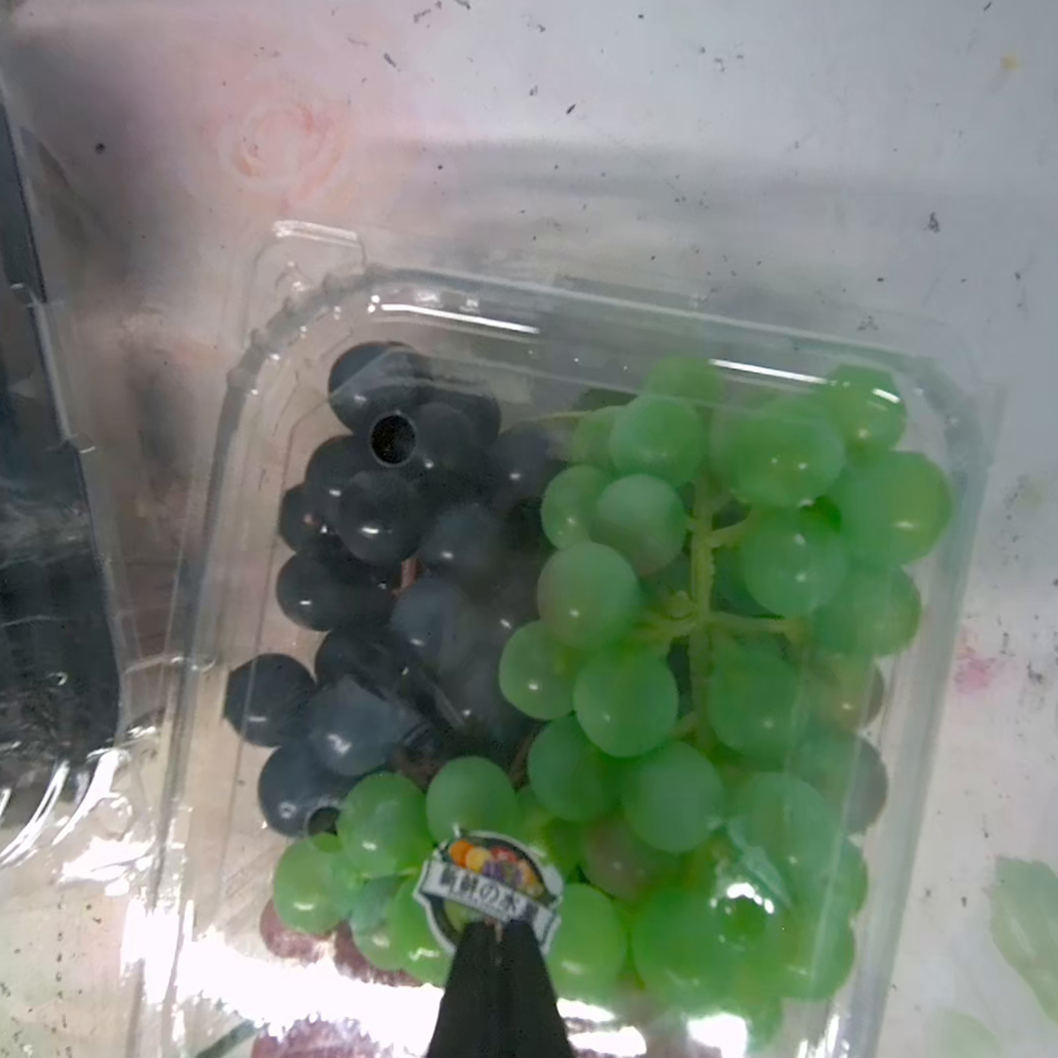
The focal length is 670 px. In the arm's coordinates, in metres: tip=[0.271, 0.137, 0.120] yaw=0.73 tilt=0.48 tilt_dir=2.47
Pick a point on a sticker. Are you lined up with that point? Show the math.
Sticker: at (493, 880)
Spot straight below the gripper: (495, 888)
Gap right in the image ≈ 0.000 m
Gap up in the image ≈ 0.001 m
Image right, in the arm's axes = (cos(yaw), sin(yaw)) = (cos(0.73), sin(0.73)) = (0.745, 0.667)
Image up, in the arm's axes = (-sin(yaw), cos(yaw)) = (-0.667, 0.745)
Move = gap right × image right + gap up × image up = 0.000 × (0.745, 0.667) + 0.001 × (-0.667, 0.745) = (-0.001, 0.001) m
Goal = tip + move = (0.271, 0.137) + (-0.001, 0.001) = (0.270, 0.138) m
Length of the move = √((-0.001)² + 0.001²) = 0.001 m
Lined up (within 0.02 m)? 0.001 < 0.02, so yes
